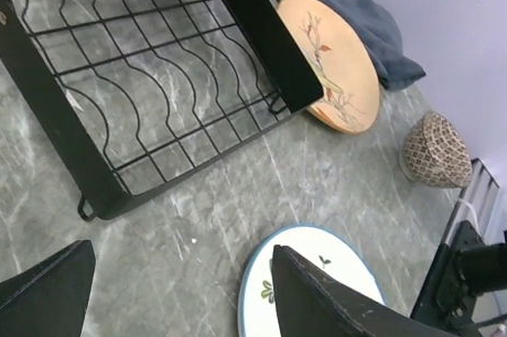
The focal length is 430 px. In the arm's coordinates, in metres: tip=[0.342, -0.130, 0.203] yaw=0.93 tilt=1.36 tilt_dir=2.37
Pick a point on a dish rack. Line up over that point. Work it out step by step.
Dish rack: pixel (146, 84)
Where the gripper would land: (47, 328)
Error right in the picture ≈ 0.056 m
Error up in the picture ≈ 0.235 m
Picture right, in the arm's axes = (cos(yaw), sin(yaw)) = (cos(0.93), sin(0.93)) = (0.598, 0.802)
Picture up, in the arm's axes = (-sin(yaw), cos(yaw)) = (-0.802, 0.598)
Move = error right * picture right + error up * picture up = 0.056 * (0.598, 0.802) + 0.235 * (-0.802, 0.598) = (-0.155, 0.185) m
Target = tip + move = (0.342, -0.130) + (-0.155, 0.185) = (0.187, 0.055) m
Length of the move = sqrt((-0.155)^2 + 0.185^2) = 0.241 m
Lined up to begin with (within 0.02 m)? 0.241 >= 0.02, so no
